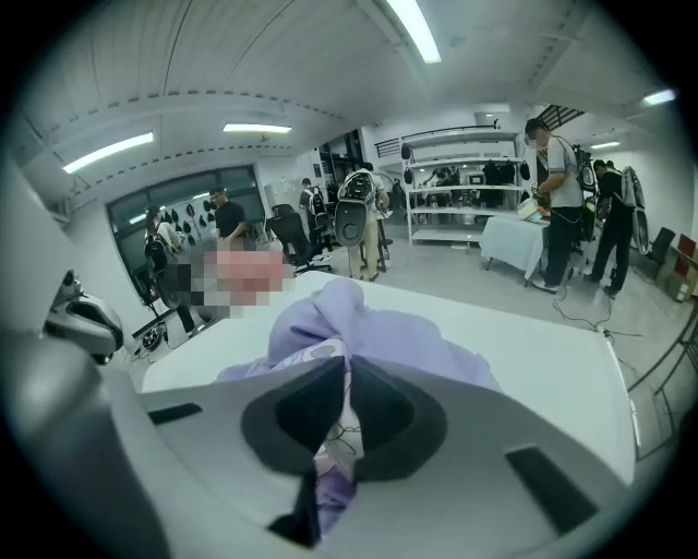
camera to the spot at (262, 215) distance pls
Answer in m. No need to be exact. 4.00
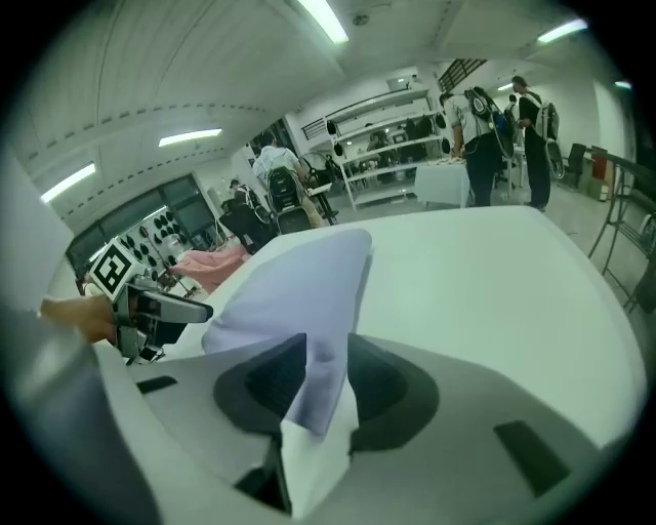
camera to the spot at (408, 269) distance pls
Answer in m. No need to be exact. 0.20
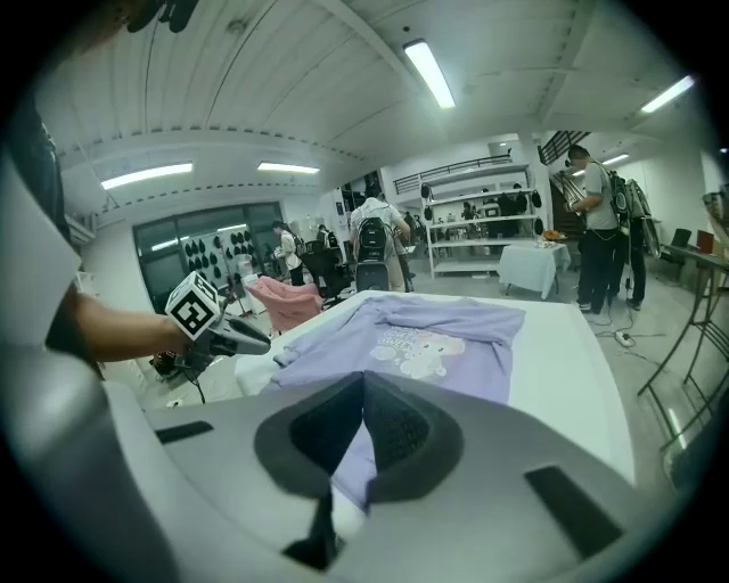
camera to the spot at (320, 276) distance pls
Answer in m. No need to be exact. 2.33
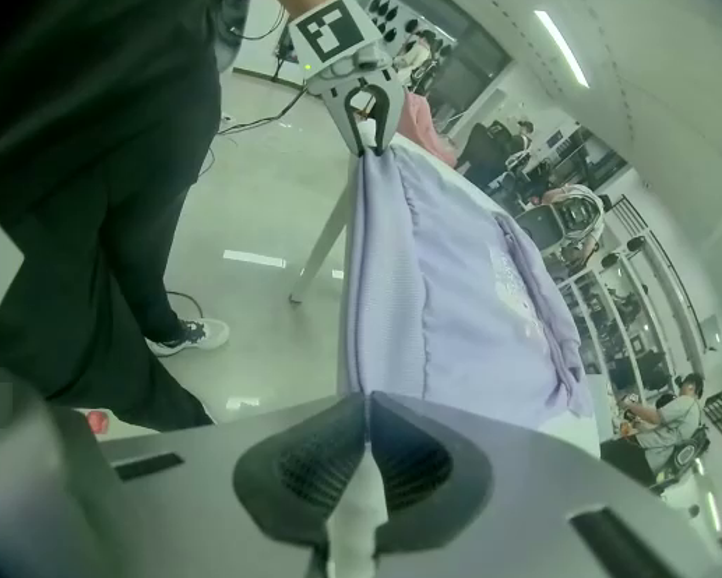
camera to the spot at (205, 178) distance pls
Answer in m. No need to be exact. 1.05
